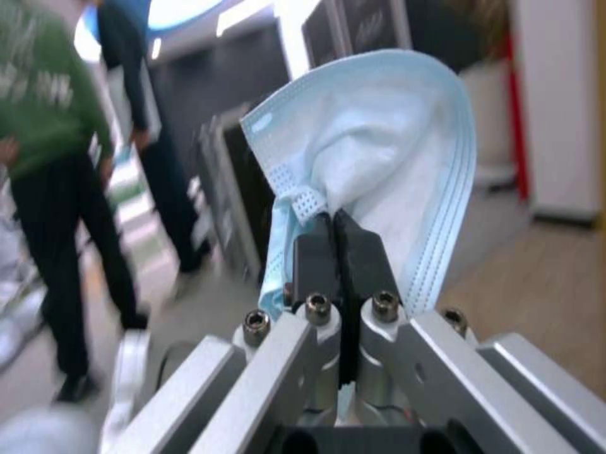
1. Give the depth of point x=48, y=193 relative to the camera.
1.18 meters
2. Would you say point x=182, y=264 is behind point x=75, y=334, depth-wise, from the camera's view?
Yes
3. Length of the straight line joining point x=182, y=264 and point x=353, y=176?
2.20 meters
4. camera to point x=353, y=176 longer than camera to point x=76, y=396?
No
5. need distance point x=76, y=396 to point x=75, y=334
0.22 meters
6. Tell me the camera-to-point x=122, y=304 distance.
1.52 meters
